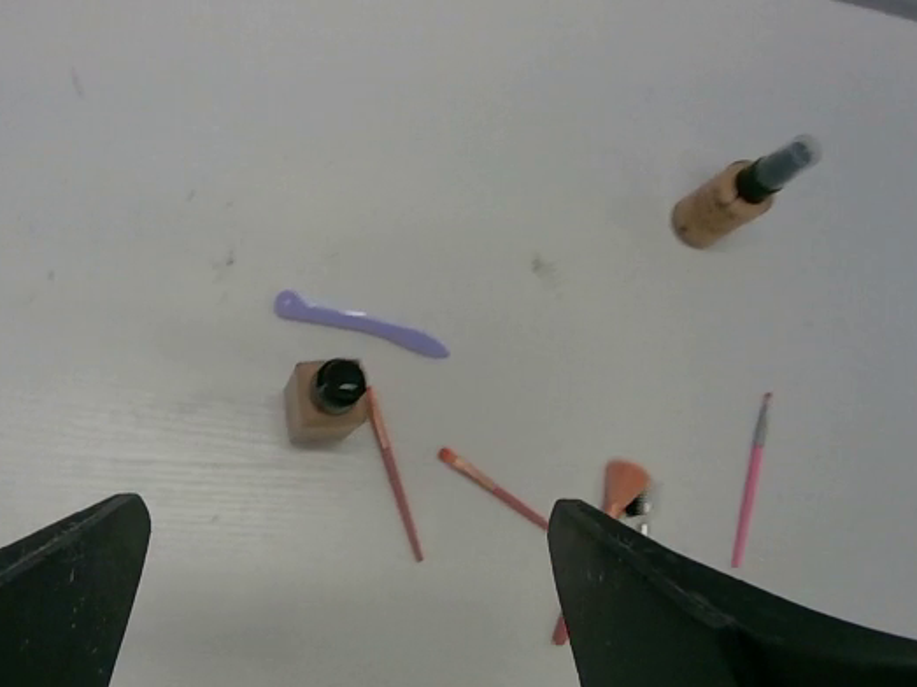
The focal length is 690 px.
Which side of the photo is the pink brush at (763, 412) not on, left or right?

Left.

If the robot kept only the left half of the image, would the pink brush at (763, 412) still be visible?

No.

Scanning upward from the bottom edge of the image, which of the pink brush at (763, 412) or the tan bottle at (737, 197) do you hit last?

The tan bottle.

